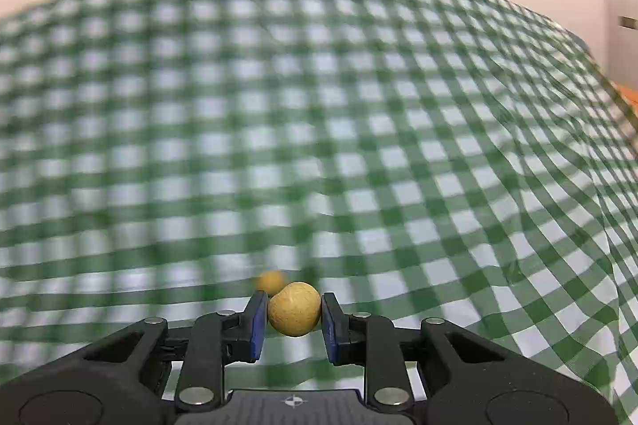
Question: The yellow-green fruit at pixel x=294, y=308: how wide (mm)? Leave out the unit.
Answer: 24

